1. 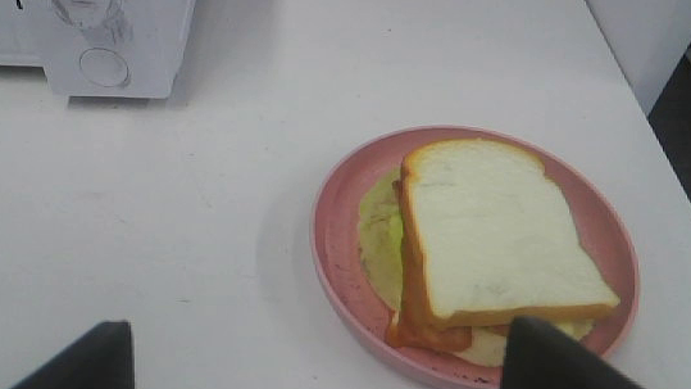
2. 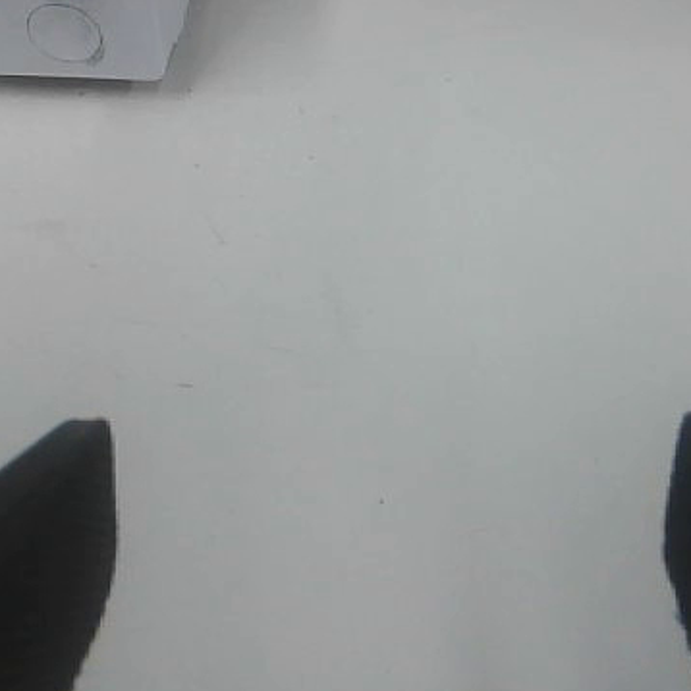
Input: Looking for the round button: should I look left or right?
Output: left
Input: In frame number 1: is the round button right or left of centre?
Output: left
